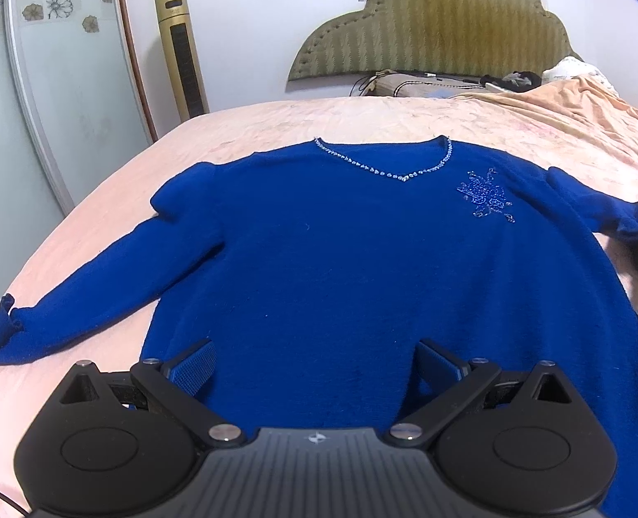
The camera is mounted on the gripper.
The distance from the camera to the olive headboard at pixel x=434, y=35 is 1132mm.
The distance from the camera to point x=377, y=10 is 1051mm.
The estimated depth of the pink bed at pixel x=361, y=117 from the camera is 524mm.
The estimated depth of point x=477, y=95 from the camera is 633mm.
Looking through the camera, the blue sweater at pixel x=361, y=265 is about 214mm away.
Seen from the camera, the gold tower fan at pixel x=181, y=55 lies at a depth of 926mm.
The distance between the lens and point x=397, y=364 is 152mm.
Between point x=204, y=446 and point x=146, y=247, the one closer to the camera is point x=204, y=446.
